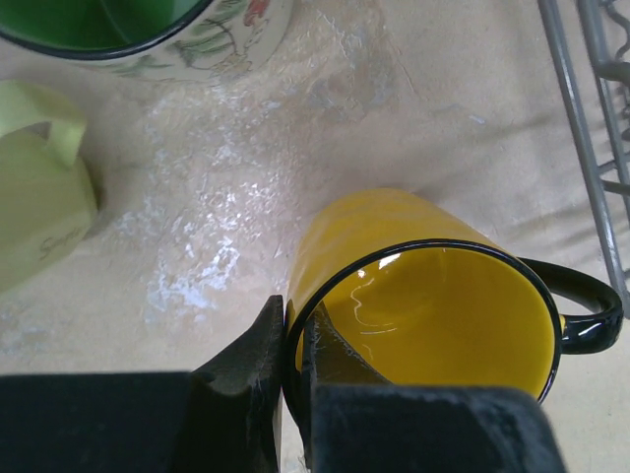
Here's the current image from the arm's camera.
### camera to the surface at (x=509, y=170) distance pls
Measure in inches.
Roughly 8.7 in

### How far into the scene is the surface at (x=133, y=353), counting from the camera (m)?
Roughly 0.255 m

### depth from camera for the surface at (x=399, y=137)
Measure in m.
Roughly 0.215 m

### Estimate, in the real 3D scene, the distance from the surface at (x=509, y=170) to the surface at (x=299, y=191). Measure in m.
Roughly 0.122 m

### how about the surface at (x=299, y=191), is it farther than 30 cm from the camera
No

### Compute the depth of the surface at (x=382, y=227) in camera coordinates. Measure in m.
Roughly 0.125 m

